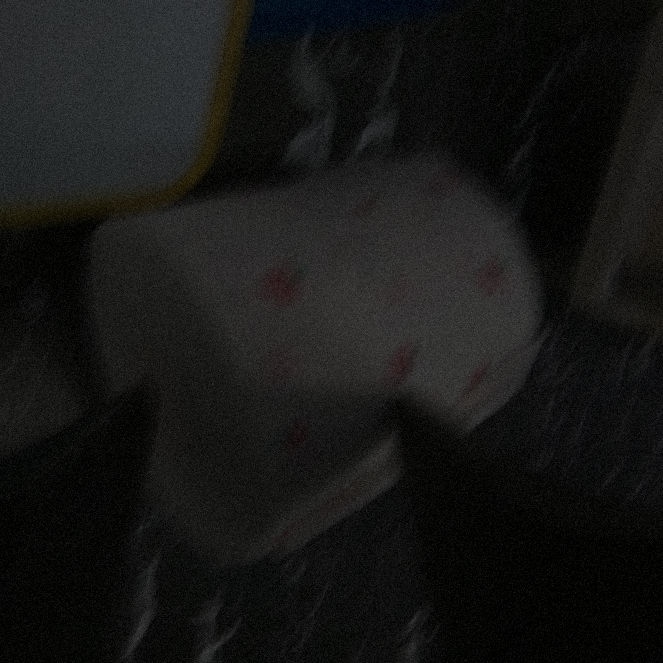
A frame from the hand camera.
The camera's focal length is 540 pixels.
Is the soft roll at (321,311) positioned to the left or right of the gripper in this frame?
To grasp the soft roll at (321,311), the jaws have to slide right.
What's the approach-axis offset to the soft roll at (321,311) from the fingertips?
Along the gripper's pointing direction, the soft roll at (321,311) lies ahead of the fingertips by 0.007 m.
